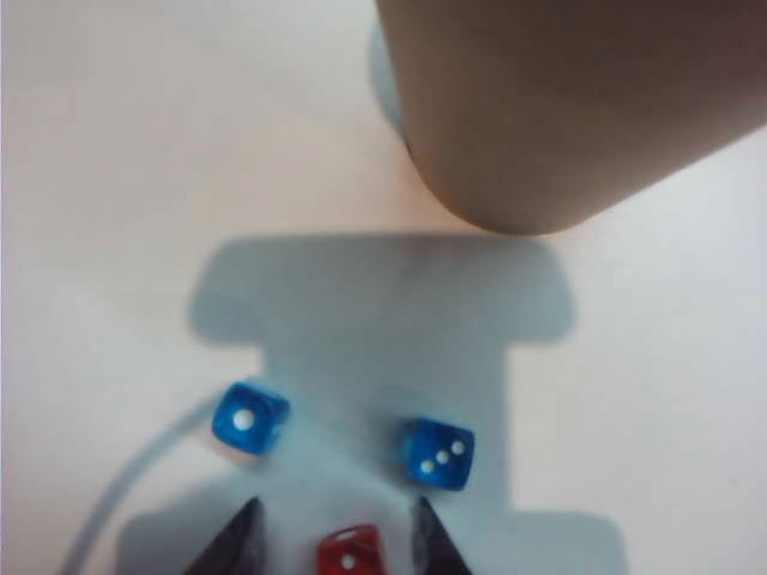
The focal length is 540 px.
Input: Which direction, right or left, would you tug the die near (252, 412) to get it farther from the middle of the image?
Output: left
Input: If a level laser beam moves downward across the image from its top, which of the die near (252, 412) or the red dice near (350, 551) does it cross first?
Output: the die
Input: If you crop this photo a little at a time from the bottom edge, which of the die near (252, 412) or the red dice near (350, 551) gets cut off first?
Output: the red dice
